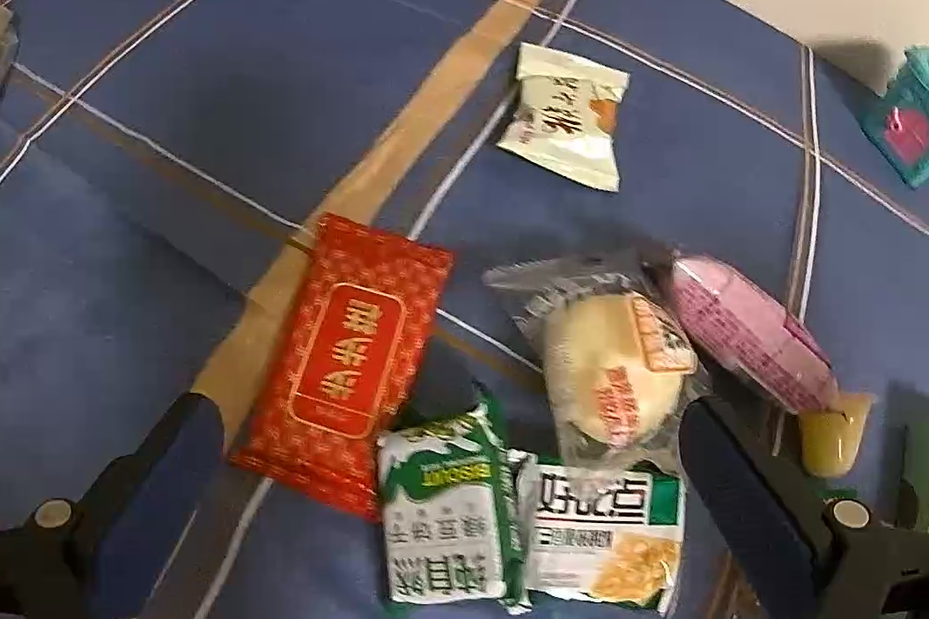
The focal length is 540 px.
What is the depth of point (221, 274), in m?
0.22
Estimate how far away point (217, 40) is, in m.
0.30
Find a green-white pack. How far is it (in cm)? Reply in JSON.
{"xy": [447, 487], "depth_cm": 15.8}
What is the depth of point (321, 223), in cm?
23.5
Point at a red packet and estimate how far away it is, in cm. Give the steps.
Pixel: (364, 313)
Opposite edges: (284, 345), (409, 385)
Apparent size = √((409 - 284)² + (385 - 345)²) = 131 px
True size ≈ 5.1 cm
Distance = focal length × true size / apparent size = 540 × 5.1 / 131 = 21.0 cm
